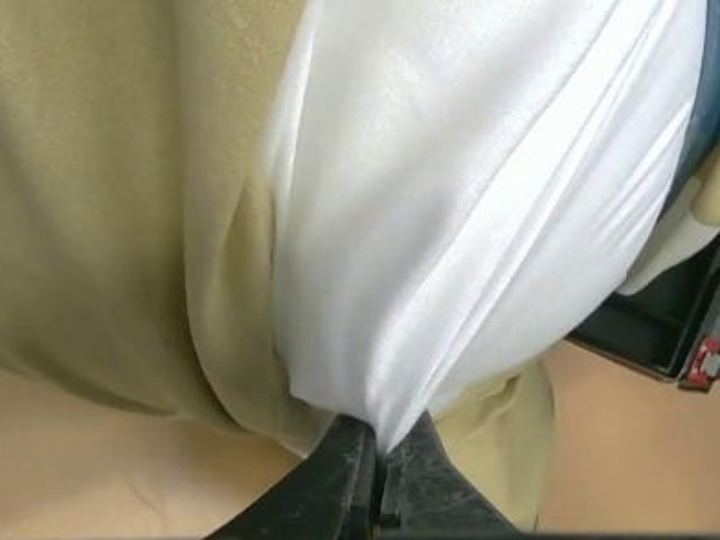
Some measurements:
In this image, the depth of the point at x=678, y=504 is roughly 525 mm.
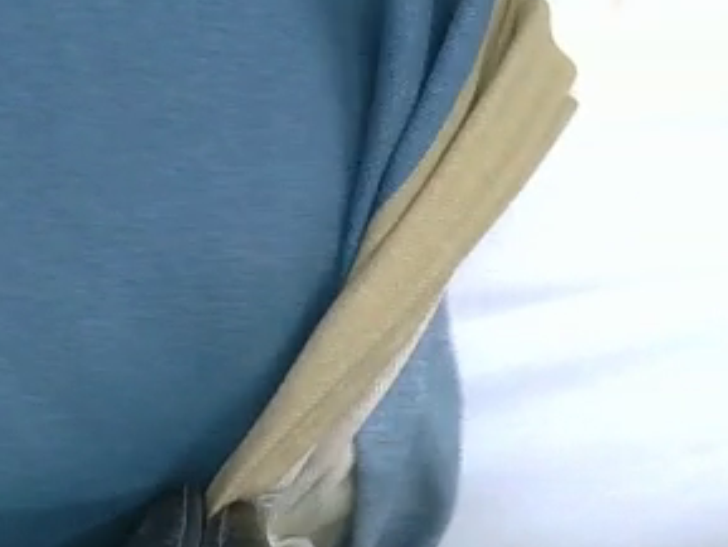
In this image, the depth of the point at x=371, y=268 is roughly 145 mm.
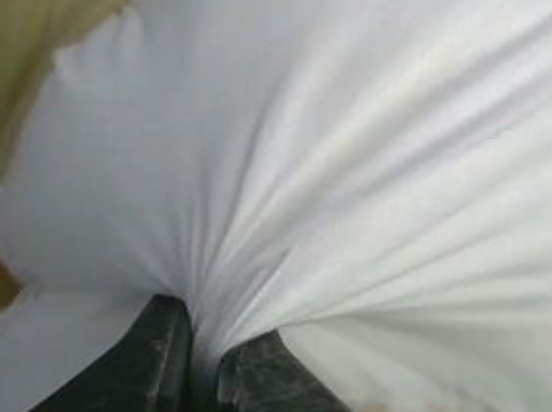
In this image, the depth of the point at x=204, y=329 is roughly 110 mm.
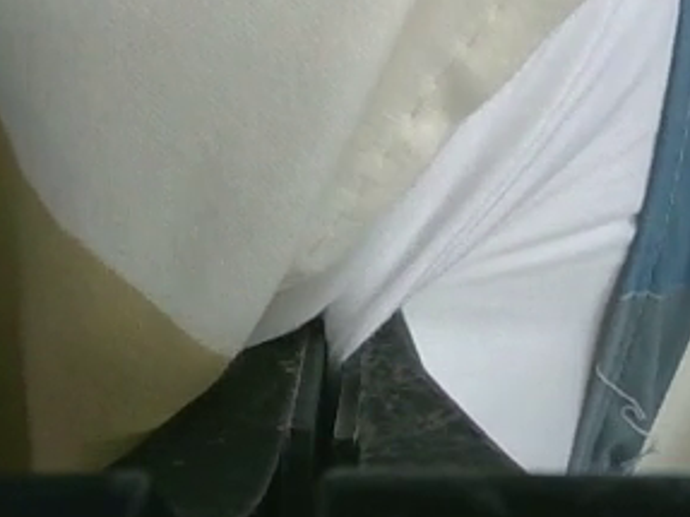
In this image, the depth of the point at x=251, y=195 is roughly 113 mm.
